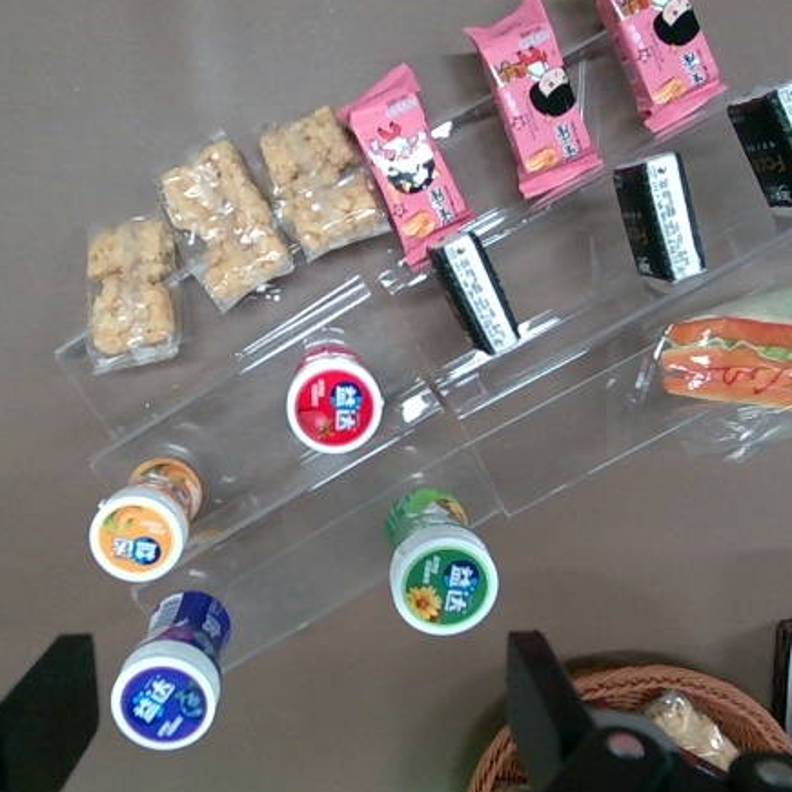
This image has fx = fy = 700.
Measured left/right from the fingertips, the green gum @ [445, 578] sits 56 mm to the right.
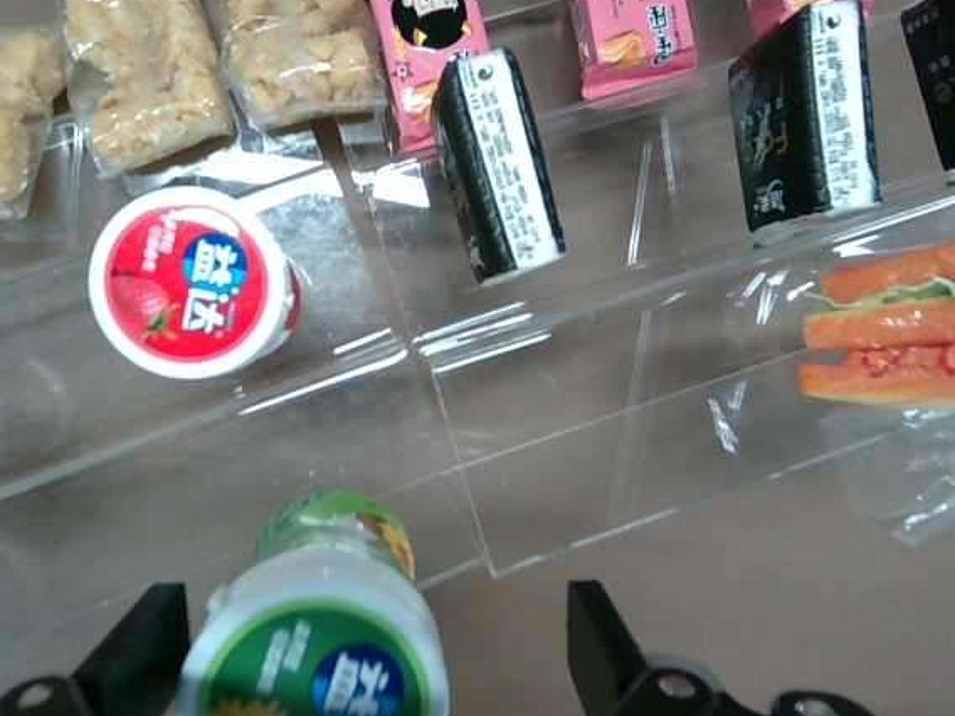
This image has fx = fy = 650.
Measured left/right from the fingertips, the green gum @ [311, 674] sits 12 mm to the left.
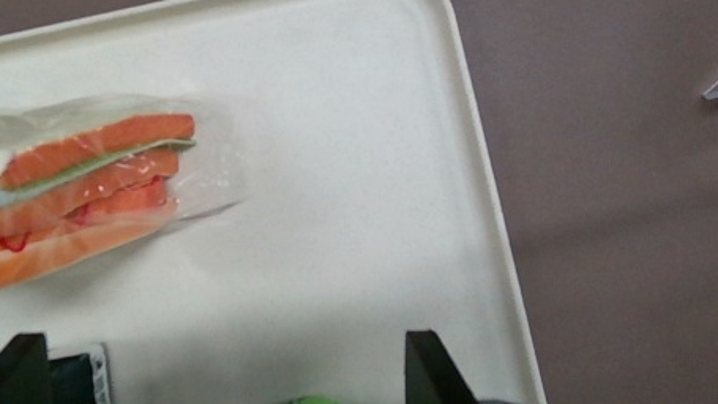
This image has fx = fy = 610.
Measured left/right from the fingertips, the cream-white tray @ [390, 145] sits 63 mm to the right.
